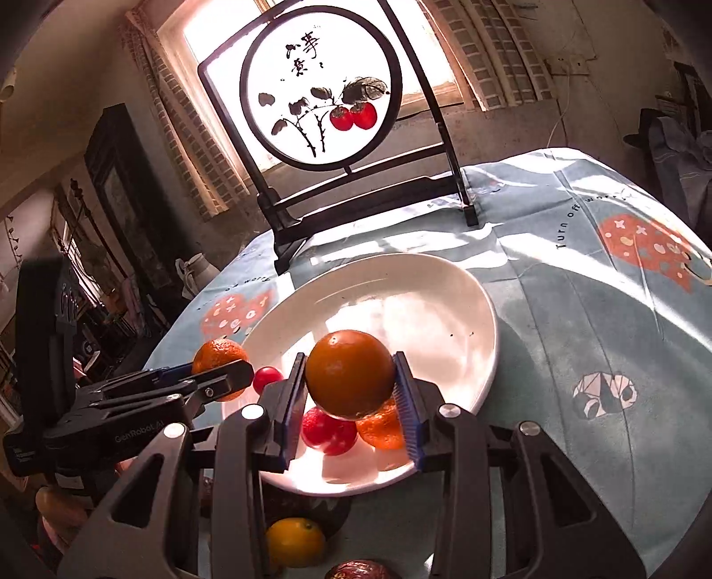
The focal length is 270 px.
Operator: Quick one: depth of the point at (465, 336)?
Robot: Approx. 0.208 m.
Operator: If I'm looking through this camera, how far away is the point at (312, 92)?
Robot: Approx. 0.354 m.
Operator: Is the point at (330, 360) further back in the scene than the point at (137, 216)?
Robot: No.
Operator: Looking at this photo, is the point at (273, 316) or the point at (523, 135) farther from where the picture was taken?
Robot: The point at (523, 135).
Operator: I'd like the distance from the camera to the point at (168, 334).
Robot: Approx. 0.475 m.
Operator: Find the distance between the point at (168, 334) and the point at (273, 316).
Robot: Approx. 0.335 m.
